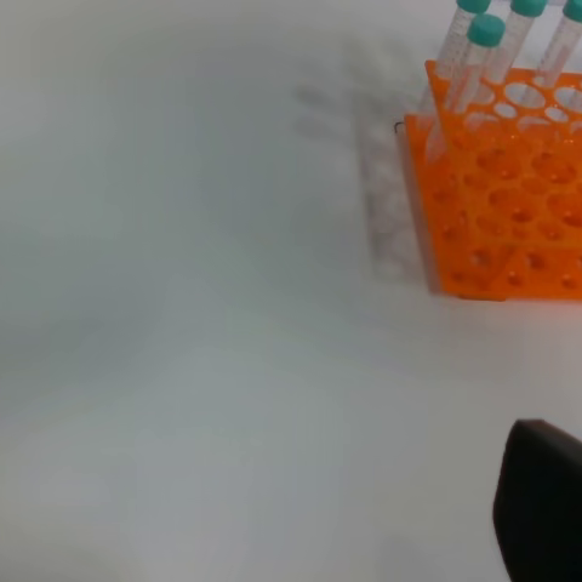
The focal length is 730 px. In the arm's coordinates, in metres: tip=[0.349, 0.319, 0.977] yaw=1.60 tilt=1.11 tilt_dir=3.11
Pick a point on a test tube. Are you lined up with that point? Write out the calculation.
Test tube: at (488, 29)
Spot straight below the gripper: below the picture
Error right in the picture ≈ 0.194 m
Error up in the picture ≈ 0.364 m
Picture right, in the arm's axes = (cos(yaw), sin(yaw)) = (cos(1.60), sin(1.60)) = (-0.029, 1.000)
Picture up, in the arm's axes = (-sin(yaw), cos(yaw)) = (-1.000, -0.029)
Move = error right * picture right + error up * picture up = 0.194 * (-0.029, 1.000) + 0.364 * (-1.000, -0.029) = (-0.370, 0.183) m
New position = tip + move = (0.349, 0.319) + (-0.370, 0.183) = (-0.021, 0.502) m
Distance to move = sqrt((-0.370)^2 + 0.183^2) = 0.413 m
Lined up (within 0.02 m)? 0.413 >= 0.02, so no
